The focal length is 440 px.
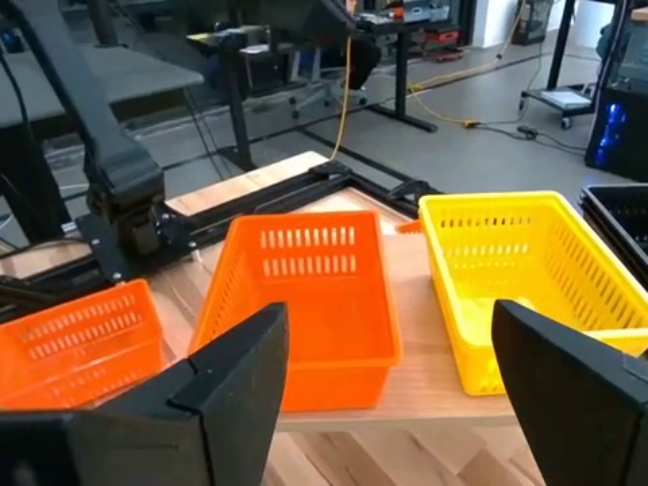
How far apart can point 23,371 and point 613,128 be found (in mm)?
3208

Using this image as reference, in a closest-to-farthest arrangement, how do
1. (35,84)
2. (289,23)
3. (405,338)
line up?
(405,338)
(289,23)
(35,84)

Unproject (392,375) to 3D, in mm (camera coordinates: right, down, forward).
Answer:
(46, 89, 289)

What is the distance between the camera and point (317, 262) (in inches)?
13.97

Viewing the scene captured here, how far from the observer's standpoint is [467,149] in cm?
315.7

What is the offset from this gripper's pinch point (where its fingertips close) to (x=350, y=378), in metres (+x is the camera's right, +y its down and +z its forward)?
(-0.004, 0.056, 0.132)

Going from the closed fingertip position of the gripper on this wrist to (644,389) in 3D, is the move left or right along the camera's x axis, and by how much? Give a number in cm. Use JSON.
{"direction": "right", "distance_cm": 2.8}

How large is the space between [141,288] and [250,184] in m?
0.373

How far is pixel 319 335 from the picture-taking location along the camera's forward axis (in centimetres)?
32.1

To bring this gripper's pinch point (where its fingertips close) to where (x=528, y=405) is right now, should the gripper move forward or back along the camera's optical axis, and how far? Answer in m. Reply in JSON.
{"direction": "back", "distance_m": 0.023}

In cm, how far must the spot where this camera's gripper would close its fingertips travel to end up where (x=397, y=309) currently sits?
23.9

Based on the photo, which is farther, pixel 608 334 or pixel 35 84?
pixel 35 84

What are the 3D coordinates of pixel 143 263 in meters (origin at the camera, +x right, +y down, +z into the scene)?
(-0.250, 0.029, 0.628)

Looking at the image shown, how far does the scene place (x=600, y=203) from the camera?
0.312m

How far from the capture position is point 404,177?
283.4cm

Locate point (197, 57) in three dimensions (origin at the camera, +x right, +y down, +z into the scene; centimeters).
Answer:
(-91.0, -134.8, 323.0)

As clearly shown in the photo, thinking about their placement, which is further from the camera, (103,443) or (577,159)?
(577,159)

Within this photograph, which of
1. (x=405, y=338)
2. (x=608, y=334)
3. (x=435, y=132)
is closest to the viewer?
(x=608, y=334)

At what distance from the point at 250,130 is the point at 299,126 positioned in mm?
404

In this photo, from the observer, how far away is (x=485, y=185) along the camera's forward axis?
2673 mm

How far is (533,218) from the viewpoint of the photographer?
33.1 centimetres

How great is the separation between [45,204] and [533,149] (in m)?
3.060

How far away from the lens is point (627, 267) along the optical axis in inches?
10.75

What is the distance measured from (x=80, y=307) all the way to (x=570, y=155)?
3199 mm

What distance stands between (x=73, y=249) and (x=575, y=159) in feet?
10.115

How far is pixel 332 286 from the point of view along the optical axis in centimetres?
35.2

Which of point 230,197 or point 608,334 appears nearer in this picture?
point 608,334
